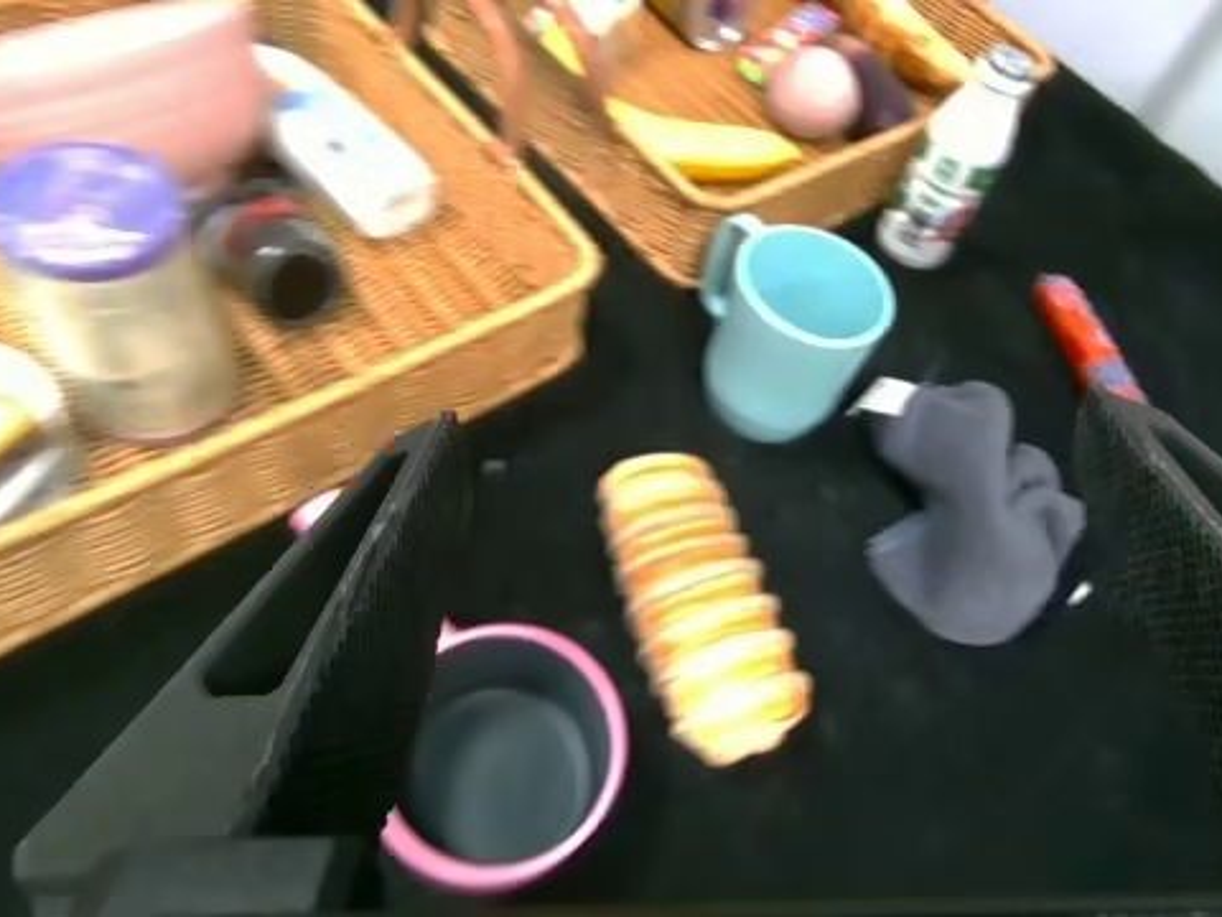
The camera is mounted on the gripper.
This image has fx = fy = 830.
To reach the cloth @ (966, 561) from the image centre, should the gripper move towards or away from the image's right edge? Answer in JSON. -> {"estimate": "towards"}
If the camera turned away from the cloth @ (966, 561) by mistake, from which edge of the view would the cloth @ (966, 561) leave, left or right? Answer in JSON. -> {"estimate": "right"}
To move the cup to the centre of the picture, should it be slid left or right? Answer in JSON. -> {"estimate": "left"}
